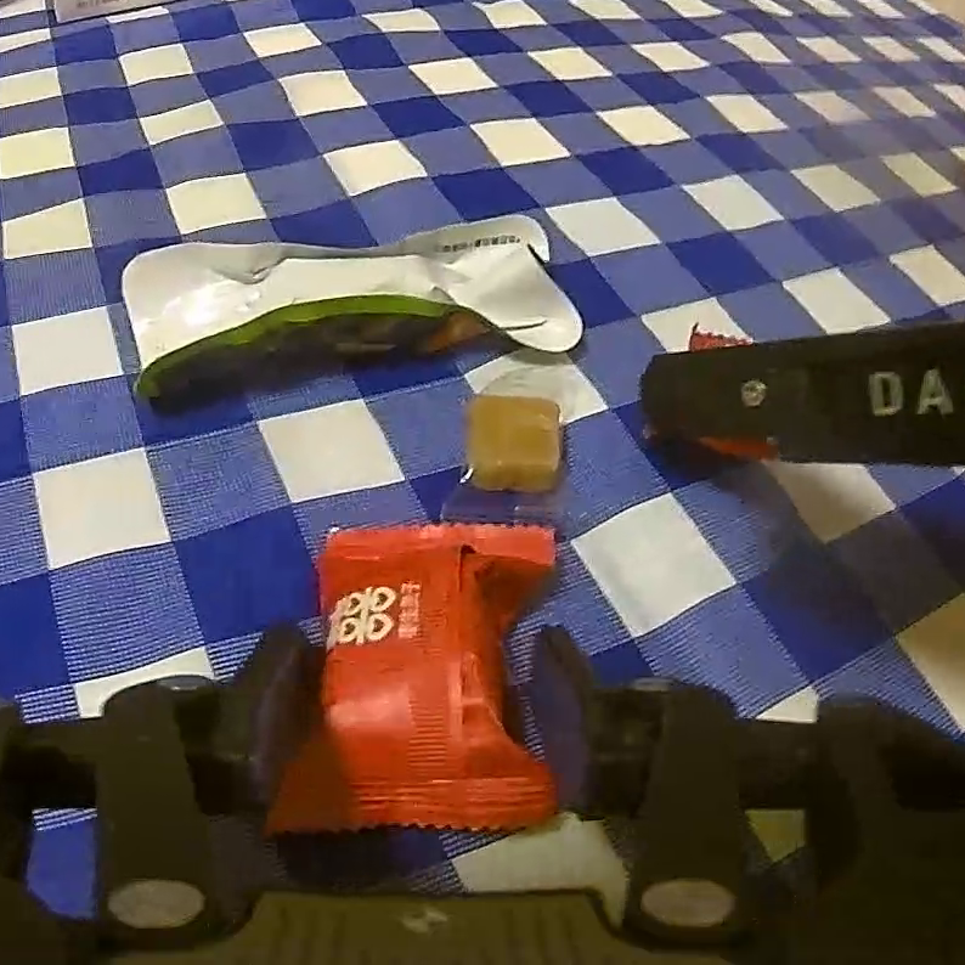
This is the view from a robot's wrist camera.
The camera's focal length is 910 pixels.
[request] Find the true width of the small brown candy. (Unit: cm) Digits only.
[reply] 2.1
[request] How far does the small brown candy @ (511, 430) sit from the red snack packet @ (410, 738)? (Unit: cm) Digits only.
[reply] 8.8
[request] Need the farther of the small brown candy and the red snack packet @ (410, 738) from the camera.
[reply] small brown candy
